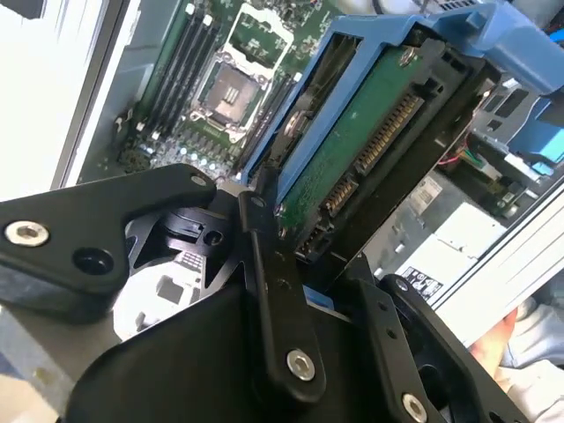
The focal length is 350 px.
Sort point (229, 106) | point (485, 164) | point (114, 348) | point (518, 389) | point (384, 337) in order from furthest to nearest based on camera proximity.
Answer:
point (518, 389) → point (229, 106) → point (485, 164) → point (384, 337) → point (114, 348)

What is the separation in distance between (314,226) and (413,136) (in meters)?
0.04

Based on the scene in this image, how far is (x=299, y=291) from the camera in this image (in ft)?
0.28

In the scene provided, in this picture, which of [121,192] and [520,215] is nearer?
[121,192]

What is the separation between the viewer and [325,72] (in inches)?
6.18

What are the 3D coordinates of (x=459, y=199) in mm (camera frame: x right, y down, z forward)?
(178, -10, 345)

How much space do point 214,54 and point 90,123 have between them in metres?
0.17

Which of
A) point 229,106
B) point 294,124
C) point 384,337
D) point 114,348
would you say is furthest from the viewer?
point 229,106

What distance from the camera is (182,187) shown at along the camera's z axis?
0.10m

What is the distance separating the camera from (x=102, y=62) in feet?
0.94

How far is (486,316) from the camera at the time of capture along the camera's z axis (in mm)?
634

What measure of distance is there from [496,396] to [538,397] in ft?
3.52

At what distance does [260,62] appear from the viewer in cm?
41.9

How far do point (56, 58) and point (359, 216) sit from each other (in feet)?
1.64

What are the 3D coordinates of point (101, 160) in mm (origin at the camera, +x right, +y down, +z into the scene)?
(-200, -55, 389)

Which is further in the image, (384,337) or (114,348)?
(384,337)

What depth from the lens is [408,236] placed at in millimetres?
387

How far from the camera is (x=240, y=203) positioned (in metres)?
0.11

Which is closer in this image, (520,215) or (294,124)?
(294,124)

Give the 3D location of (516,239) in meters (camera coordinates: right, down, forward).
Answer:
(0.243, 0.030, 0.356)

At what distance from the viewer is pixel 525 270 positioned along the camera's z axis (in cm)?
60.5

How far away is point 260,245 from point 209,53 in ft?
1.26

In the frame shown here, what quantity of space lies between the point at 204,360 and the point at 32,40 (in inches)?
20.98
